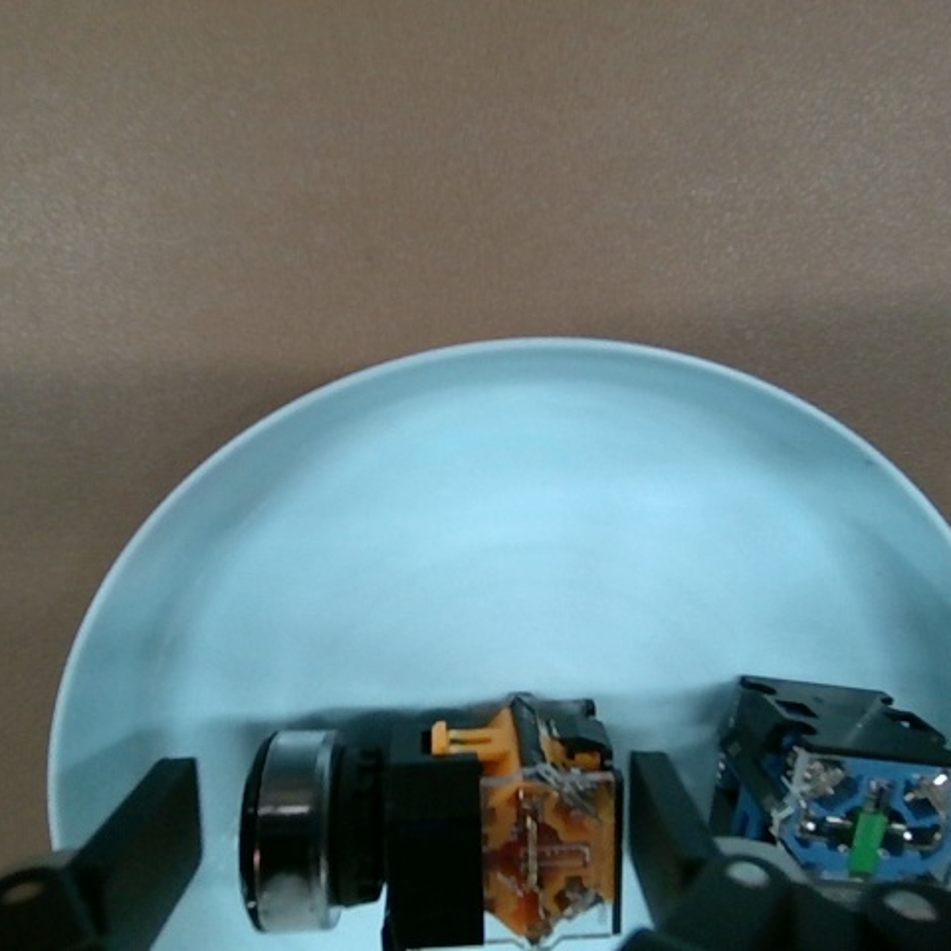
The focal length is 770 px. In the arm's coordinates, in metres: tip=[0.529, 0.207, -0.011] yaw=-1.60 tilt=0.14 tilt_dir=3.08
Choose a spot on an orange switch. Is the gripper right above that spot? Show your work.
Orange switch: pixel (470, 833)
Spot straight below the gripper: (417, 774)
Gap right in the picture: about 0.011 m
Gap up in the picture: about 0.010 m, after correcting for the viewing angle (in raw pixels, the point is below the landing spot)
Picture right, in the arm's axes = (cos(yaw), sin(yaw)) = (cos(-1.60), sin(-1.60)) = (-0.029, -1.000)
Picture up, in the arm's axes = (-sin(yaw), cos(yaw)) = (1.000, -0.029)
Move = gap right * picture right + gap up * picture up = 0.011 * (-0.029, -1.000) + 0.010 * (1.000, -0.029) = (0.010, -0.011) m
New position = tip + move = (0.529, 0.207) + (0.010, -0.011) = (0.539, 0.196) m
Distance to move = sqrt(0.010^2 + (-0.011)^2) = 0.015 m
Lined up (within 0.02 m)? 0.015 < 0.02, so yes
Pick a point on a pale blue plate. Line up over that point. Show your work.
Pale blue plate: pixel (500, 516)
Spot straight below the gripper: (417, 774)
Gap right in the picture: about 0.017 m
Gap up in the picture: about 0.059 m
Picture right, in the arm's axes = (cos(yaw), sin(yaw)) = (cos(-1.60), sin(-1.60)) = (-0.029, -1.000)
Picture up, in the arm's axes = (-sin(yaw), cos(yaw)) = (1.000, -0.029)
Move = gap right * picture right + gap up * picture up = 0.017 * (-0.029, -1.000) + 0.059 * (1.000, -0.029) = (0.059, -0.019) m
New position = tip + move = (0.529, 0.207) + (0.059, -0.019) = (0.588, 0.188) m
Distance to move = sqrt(0.059^2 + (-0.019)^2) = 0.062 m
Lined up already (within 0.02 m)? 0.062 >= 0.02, so no
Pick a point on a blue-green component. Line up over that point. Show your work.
Blue-green component: pixel (856, 803)
Spot straight below the gripper: (417, 774)
Gap right in the picture: about 0.080 m
Gap up in the picture: about 0.012 m, after correcting for the viewing angle (in raw pixels, the point is below the landing spot)
Picture right, in the arm's axes = (cos(yaw), sin(yaw)) = (cos(-1.60), sin(-1.60)) = (-0.029, -1.000)
Picture up, in the arm's axes = (-sin(yaw), cos(yaw)) = (1.000, -0.029)
Move = gap right * picture right + gap up * picture up = 0.080 * (-0.029, -1.000) + 0.012 * (1.000, -0.029) = (0.010, -0.080) m
New position = tip + move = (0.529, 0.207) + (0.010, -0.080) = (0.539, 0.127) m
Distance to move = sqrt(0.010^2 + (-0.080)^2) = 0.081 m
Lined up already (within 0.02 m)? 0.081 >= 0.02, so no
